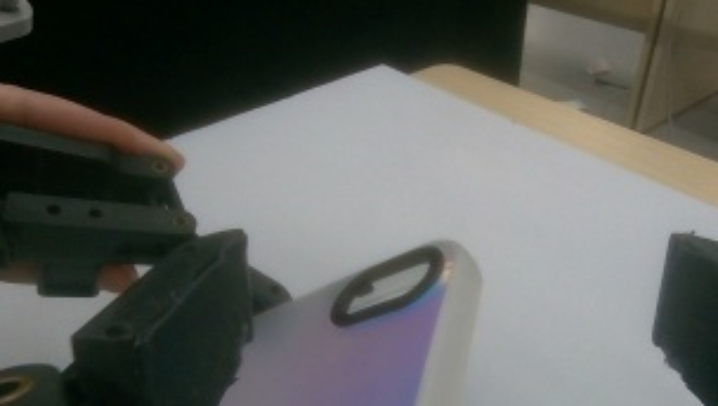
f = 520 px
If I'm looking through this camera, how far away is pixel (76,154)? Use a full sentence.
Seen from the camera, pixel (76,154) lies at a depth of 16 cm.

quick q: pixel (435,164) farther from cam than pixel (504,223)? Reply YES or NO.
YES.

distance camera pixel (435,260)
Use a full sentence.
From the viewpoint of this photo, pixel (435,260) is 11 cm away.

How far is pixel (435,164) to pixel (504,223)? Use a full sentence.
Measured point to point, pixel (435,164) and pixel (504,223) are 9 cm apart.

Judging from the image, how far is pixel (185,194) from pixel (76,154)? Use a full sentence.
Measured in 3D, the distance from pixel (185,194) to pixel (76,154) is 26 cm.

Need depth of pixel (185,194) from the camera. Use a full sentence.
The camera is separated from pixel (185,194) by 41 cm.

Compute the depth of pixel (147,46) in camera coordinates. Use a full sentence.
The distance between the lens and pixel (147,46) is 104 cm.

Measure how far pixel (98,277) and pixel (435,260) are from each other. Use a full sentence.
The estimated distance from pixel (435,260) to pixel (98,277) is 12 cm.

